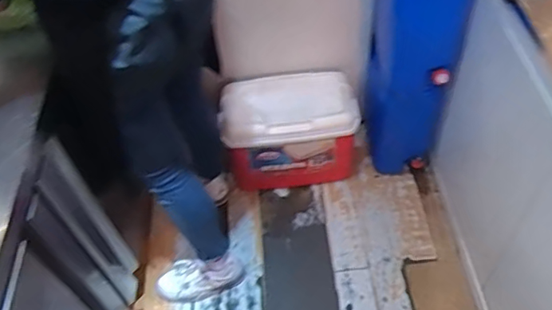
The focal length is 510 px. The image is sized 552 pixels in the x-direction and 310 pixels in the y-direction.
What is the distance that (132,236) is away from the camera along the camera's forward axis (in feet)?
5.213

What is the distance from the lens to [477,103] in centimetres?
137.6

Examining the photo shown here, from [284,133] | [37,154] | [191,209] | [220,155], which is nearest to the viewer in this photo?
[37,154]

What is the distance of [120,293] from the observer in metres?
1.290

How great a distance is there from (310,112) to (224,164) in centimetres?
37.3

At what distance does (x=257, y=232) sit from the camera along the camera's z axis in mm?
1589

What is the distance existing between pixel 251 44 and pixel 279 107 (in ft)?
0.641

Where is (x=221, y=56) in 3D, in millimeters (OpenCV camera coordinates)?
(-152, -276, 1430)

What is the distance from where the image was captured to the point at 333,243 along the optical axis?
1.549 meters

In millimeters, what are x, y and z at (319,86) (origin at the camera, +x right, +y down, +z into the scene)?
(127, -200, 1479)

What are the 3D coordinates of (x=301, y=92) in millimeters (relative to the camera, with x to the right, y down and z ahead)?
(74, -183, 1474)

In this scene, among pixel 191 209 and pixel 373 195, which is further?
pixel 373 195

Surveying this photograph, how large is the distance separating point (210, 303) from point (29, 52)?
2.722ft

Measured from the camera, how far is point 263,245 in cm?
156.2

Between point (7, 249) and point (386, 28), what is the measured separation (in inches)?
38.94

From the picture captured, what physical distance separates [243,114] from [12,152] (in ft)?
2.361

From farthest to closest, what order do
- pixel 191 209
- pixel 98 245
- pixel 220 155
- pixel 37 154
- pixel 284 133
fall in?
pixel 220 155 > pixel 284 133 > pixel 191 209 > pixel 98 245 > pixel 37 154

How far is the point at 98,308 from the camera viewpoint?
1239 mm

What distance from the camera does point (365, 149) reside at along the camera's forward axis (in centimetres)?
169.8

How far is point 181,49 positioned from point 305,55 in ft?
1.800

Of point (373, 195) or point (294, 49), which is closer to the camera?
point (294, 49)

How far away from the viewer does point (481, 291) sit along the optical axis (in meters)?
1.404

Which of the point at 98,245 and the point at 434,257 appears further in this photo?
the point at 434,257
